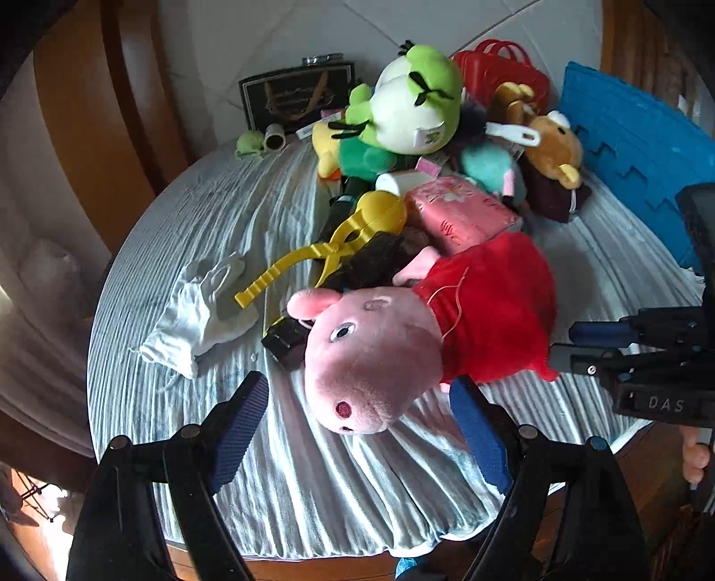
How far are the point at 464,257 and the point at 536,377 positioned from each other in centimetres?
12.9

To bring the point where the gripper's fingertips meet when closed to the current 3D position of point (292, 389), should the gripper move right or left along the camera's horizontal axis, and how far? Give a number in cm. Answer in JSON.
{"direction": "left", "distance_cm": 4.9}

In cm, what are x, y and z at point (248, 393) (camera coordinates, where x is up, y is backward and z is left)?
(-3.4, -9.4, 4.1)

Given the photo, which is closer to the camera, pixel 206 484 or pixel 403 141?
pixel 206 484

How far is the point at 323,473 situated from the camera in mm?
161

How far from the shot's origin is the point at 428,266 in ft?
0.63

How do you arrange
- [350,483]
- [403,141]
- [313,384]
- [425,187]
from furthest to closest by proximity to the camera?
[425,187] > [403,141] > [350,483] > [313,384]

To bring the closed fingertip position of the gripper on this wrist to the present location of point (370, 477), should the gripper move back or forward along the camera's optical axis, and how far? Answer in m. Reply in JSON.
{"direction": "forward", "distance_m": 0.027}

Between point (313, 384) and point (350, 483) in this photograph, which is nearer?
point (313, 384)

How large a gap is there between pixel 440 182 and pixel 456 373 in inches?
9.25

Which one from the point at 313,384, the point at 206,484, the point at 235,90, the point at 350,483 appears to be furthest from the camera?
the point at 235,90

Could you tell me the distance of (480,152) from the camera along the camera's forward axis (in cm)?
29.0

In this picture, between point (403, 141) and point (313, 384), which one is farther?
point (403, 141)

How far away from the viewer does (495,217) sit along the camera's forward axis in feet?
0.80

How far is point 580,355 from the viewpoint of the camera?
0.387 feet

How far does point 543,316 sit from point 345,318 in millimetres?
123

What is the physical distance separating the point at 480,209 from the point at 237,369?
0.28 m

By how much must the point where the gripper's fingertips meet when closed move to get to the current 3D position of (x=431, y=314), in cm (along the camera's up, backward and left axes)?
(2.8, -1.4, -4.1)

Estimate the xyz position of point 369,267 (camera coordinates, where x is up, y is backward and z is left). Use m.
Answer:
(0.029, -0.226, -0.011)

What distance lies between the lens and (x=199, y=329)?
214 mm

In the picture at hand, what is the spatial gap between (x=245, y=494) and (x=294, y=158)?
520 mm

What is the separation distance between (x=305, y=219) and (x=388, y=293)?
0.22 meters

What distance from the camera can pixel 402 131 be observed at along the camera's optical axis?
224 mm

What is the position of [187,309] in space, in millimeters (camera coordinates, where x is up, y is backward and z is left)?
(-7, -239, 170)

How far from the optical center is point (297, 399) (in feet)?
0.64

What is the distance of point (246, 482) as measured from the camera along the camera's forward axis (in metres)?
0.16

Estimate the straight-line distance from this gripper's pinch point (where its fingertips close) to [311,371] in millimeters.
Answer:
24
